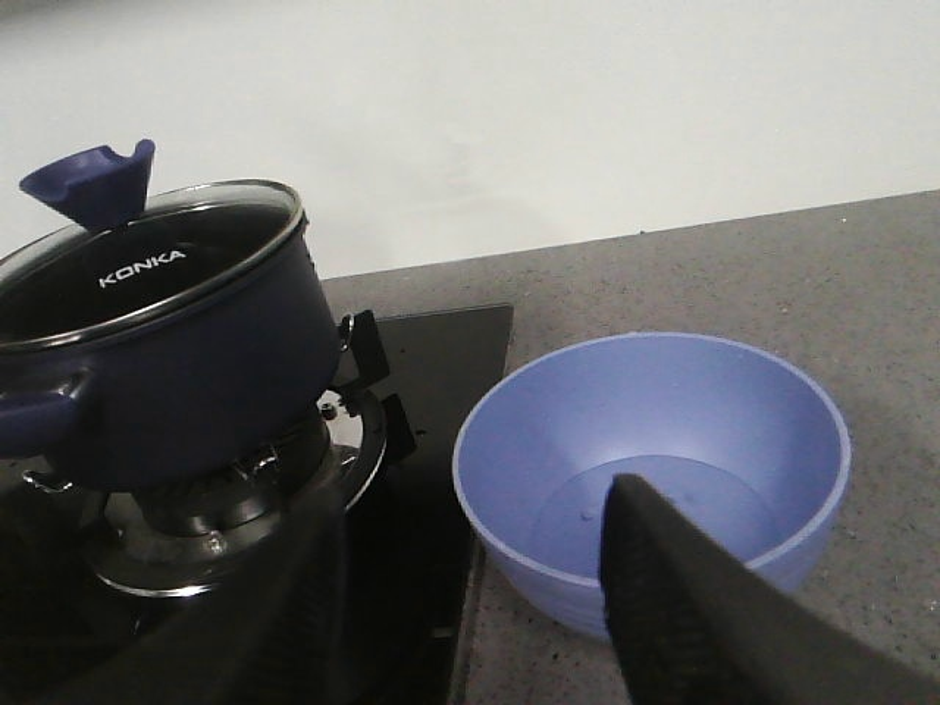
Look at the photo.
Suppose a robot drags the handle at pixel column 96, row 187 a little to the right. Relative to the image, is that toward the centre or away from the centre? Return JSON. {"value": "toward the centre"}
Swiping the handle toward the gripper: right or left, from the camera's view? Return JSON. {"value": "right"}
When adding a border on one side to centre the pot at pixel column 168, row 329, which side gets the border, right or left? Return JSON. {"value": "left"}
